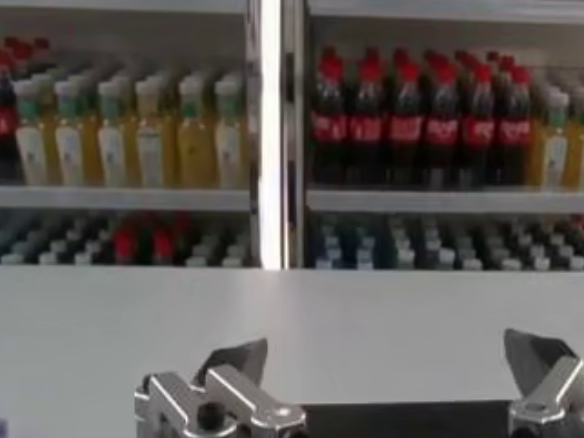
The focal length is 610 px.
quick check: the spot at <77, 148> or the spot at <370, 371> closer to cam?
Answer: spot at <370, 371>
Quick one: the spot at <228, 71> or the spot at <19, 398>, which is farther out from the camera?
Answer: spot at <228, 71>
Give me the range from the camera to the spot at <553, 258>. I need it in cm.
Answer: 119
